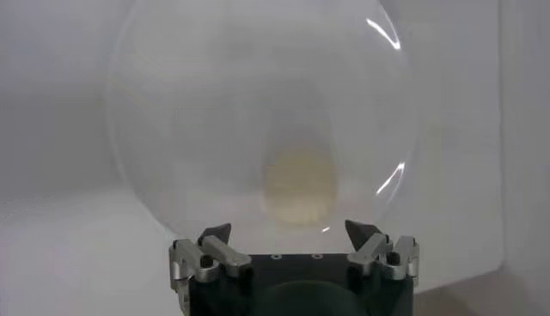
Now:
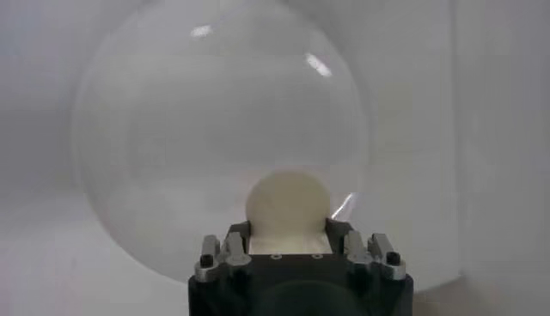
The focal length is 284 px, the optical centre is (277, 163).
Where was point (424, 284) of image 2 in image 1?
[462, 274]
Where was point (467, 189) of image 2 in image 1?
[507, 175]
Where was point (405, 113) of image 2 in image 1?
[448, 92]
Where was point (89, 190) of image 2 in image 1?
[122, 154]
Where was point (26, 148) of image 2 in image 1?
[54, 106]
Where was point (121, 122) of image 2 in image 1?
[159, 82]
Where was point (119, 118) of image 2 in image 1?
[156, 77]
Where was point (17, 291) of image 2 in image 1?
[41, 264]
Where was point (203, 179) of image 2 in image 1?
[242, 150]
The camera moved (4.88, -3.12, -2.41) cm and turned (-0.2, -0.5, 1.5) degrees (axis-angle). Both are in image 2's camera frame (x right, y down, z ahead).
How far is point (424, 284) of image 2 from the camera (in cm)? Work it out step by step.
Match in image 1: (462, 274)
Lens distortion: small
With the camera's turn undone = (462, 274) rotated by (0.2, 0.5, -1.5) degrees = (468, 269)
Shift in x = 468 - 424 = 44 px
Pixels from centre = 468 - 277 = 191 px
Depth = (focal length * move right - pixels from centre * move ahead) / shift = (284 * 4.88 - 191 * (-2.41)) / 44 = (1385.92 - (-460.31)) / 44 = 1846.23 / 44 = 42.0 cm
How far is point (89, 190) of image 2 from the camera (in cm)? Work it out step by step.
Match in image 1: (122, 154)
Lens distortion: small
With the camera's turn undone = (122, 154) rotated by (0.2, 0.5, -1.5) degrees = (125, 157)
Shift in x = 125 - 89 = 36 px
Pixels from centre = 125 - 277 = -152 px
Depth = (focal length * move right - pixels from centre * move ahead) / shift = (284 * 4.88 - (-152) * (-2.41)) / 36 = (1385.92 - 366.32) / 36 = 1019.6 / 36 = 28.3 cm
